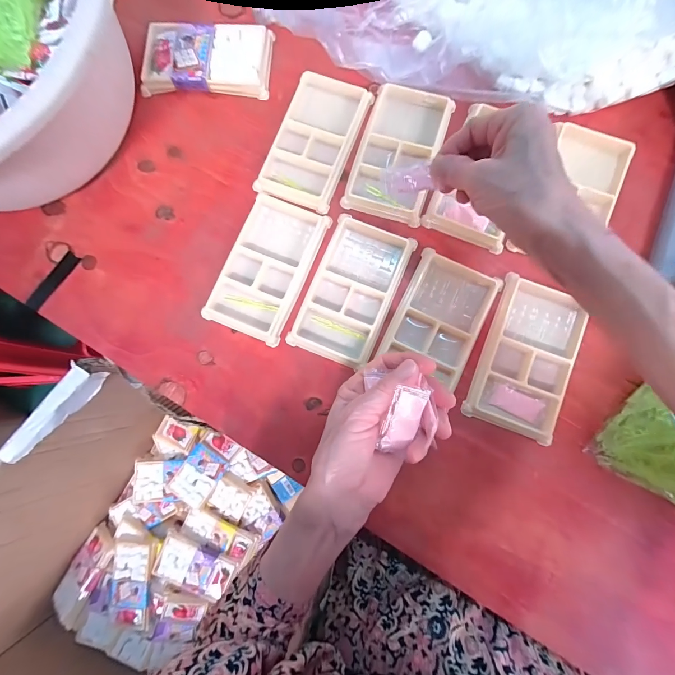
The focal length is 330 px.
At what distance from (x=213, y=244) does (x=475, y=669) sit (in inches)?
17.44

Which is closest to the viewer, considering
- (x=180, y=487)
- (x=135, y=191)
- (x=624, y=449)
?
(x=624, y=449)

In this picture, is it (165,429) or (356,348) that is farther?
(165,429)

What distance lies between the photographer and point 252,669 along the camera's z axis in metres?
0.221

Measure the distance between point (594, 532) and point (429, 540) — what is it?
0.140 m

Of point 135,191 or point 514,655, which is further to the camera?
point 135,191

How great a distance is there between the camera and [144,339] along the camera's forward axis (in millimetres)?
318

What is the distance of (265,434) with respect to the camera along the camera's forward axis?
297 millimetres

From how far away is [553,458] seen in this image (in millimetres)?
287

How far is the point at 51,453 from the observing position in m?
0.469

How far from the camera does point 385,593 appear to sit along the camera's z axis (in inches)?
12.63

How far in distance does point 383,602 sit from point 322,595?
65 mm

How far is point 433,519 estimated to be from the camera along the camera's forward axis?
0.286 meters

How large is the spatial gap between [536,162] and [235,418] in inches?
11.73

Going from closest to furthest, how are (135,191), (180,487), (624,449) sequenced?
(624,449)
(135,191)
(180,487)

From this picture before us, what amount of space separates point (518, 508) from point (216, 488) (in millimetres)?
505

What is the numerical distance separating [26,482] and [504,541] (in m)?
0.595

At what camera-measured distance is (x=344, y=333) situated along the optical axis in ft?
1.017

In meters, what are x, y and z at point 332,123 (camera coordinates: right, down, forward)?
(-0.006, -0.217, 0.330)

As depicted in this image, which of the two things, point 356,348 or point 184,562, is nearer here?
point 356,348

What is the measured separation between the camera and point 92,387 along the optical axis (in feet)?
1.309

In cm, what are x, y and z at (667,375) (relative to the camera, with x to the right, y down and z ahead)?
(18.7, 2.1, 18.5)

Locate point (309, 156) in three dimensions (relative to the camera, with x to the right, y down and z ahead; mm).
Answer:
(-29, -183, 328)
